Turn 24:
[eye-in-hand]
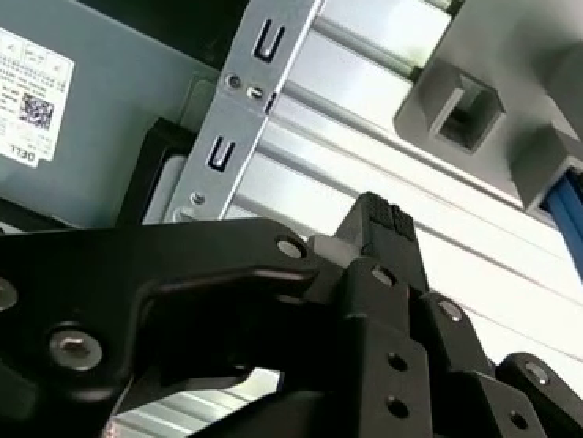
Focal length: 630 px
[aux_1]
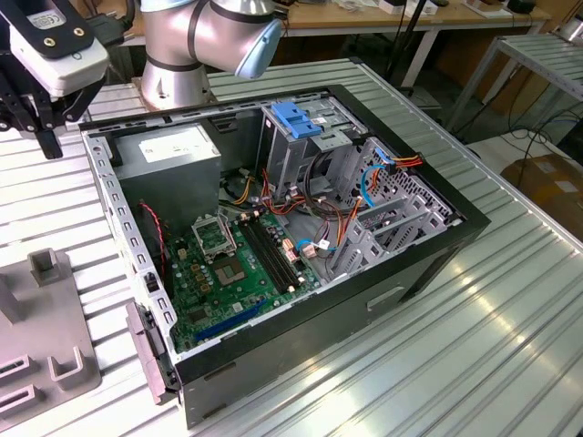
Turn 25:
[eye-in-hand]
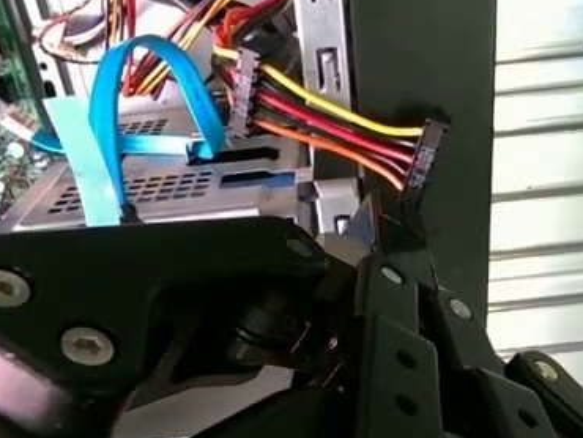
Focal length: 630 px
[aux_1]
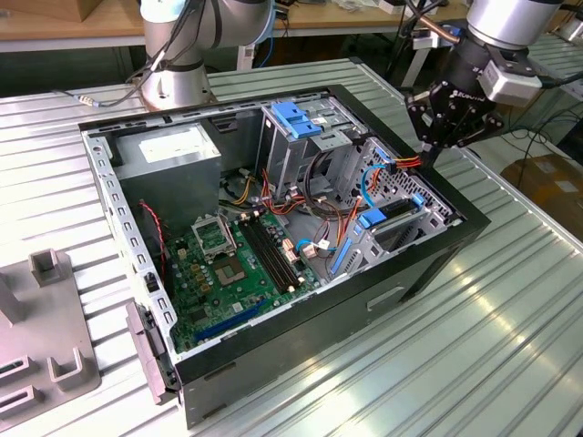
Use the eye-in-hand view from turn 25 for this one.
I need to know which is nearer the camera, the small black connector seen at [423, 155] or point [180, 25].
The small black connector seen at [423, 155]
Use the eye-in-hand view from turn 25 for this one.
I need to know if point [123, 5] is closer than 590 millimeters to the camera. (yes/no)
Yes
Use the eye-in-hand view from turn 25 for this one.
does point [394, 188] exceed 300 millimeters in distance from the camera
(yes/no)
No
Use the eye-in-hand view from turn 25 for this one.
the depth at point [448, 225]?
176 millimeters
